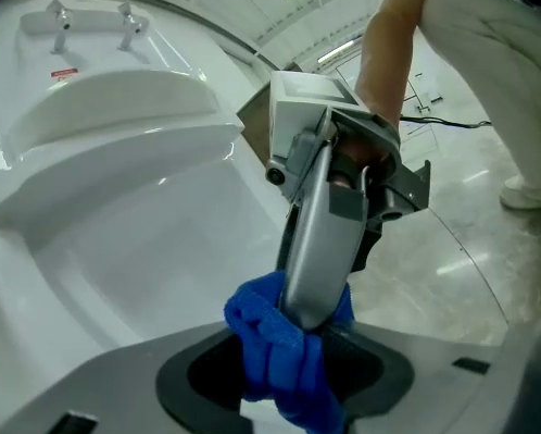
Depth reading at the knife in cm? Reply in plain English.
I don't see the knife anywhere in the frame.
Does the camera see point column 177, row 122 from a shorter distance than the cloth? Answer yes or no.
No
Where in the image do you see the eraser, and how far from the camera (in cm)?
I can't find the eraser in this picture.
Is point column 323, row 164 nearer the camera than point column 405, row 287, or is it the reverse? Reply in plain English.
Point column 323, row 164, it seems.
